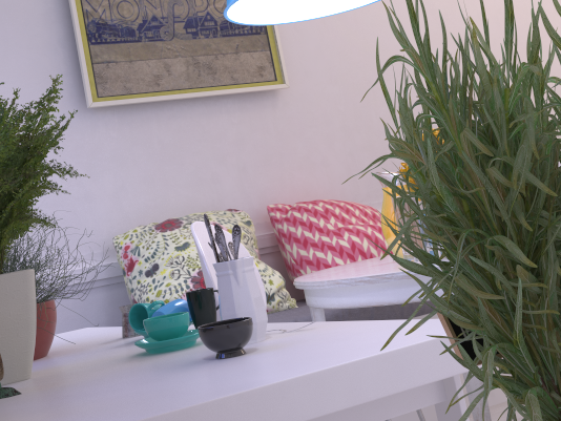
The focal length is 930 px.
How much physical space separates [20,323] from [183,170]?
2436mm

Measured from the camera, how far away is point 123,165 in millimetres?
3745

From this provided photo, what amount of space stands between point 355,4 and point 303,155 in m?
1.41

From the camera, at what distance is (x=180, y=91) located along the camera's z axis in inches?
152

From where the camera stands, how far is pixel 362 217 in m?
3.95

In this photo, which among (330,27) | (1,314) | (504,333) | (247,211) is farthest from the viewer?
(330,27)

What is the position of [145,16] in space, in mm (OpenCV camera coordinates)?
(-560, -810, 3809)

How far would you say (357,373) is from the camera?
111 cm

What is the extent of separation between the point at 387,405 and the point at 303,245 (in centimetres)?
255

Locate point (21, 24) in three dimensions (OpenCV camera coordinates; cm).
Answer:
(-102, -74, 358)

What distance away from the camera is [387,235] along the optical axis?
277cm

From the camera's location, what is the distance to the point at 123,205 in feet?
12.2

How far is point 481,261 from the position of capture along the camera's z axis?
14.9 inches

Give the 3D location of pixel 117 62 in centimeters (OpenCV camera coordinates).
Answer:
(-66, -60, 371)

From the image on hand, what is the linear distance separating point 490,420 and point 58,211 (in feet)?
5.69

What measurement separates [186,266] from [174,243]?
0.14m

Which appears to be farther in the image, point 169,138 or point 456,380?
point 169,138

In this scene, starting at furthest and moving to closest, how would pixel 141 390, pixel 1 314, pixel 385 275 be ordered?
pixel 385 275
pixel 1 314
pixel 141 390

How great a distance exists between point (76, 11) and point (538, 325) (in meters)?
3.47

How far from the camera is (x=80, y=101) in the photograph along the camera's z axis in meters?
3.67

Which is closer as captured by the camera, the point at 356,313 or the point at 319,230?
the point at 356,313

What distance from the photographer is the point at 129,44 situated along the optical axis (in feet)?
12.3

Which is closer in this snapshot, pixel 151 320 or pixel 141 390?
pixel 141 390
